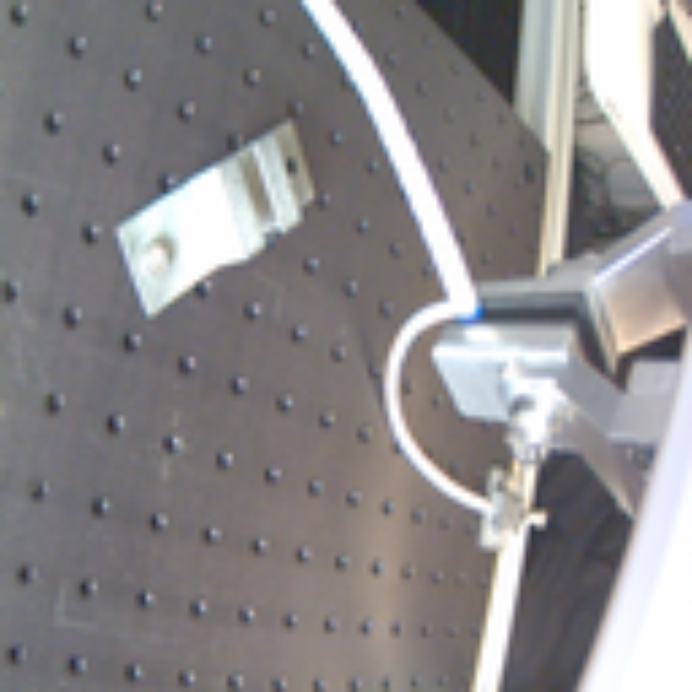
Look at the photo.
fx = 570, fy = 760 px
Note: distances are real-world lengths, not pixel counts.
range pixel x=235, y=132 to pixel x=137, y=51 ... 4.9 centimeters
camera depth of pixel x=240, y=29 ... 23.1 centimeters
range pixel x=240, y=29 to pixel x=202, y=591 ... 18.2 centimeters
